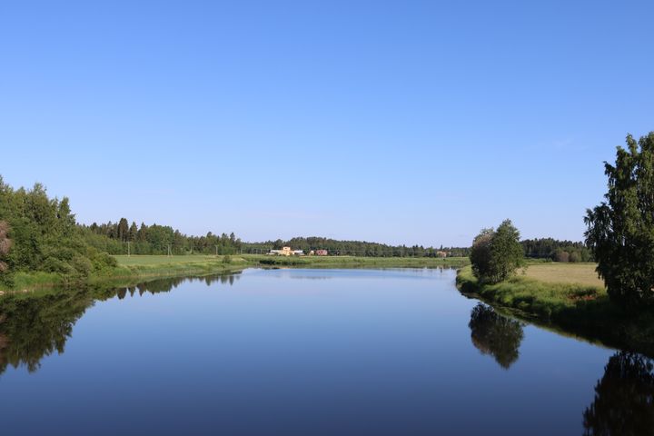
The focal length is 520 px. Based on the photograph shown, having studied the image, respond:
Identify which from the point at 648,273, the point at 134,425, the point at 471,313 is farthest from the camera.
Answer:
the point at 471,313

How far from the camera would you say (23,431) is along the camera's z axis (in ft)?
44.6

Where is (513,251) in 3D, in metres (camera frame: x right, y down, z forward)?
(18.77, 3.33, 52.00)

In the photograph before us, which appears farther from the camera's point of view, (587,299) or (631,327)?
(587,299)

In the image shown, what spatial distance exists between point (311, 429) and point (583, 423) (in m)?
7.86

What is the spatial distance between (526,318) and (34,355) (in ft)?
97.6

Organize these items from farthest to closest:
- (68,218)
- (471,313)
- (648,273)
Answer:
1. (68,218)
2. (471,313)
3. (648,273)

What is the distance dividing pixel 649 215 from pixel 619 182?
7.39 feet

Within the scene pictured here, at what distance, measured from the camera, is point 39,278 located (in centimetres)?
5194

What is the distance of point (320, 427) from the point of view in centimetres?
1419

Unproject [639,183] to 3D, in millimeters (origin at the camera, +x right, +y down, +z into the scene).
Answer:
(16134, -1803, 26656)

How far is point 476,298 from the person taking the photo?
53.4 m

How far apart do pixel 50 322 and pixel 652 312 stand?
113ft

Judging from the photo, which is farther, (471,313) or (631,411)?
(471,313)

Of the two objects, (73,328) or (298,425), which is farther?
(73,328)

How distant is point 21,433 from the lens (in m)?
13.4

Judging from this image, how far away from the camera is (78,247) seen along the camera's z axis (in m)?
63.0

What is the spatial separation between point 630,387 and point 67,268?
5438cm

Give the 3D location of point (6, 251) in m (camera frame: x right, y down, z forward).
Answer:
(-26.55, 2.75, 42.88)

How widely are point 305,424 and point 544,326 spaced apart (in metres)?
22.6

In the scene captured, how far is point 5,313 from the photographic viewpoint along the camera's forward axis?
35.0 metres

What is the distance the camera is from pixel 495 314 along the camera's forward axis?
39.1 m

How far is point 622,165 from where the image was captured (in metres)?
27.0
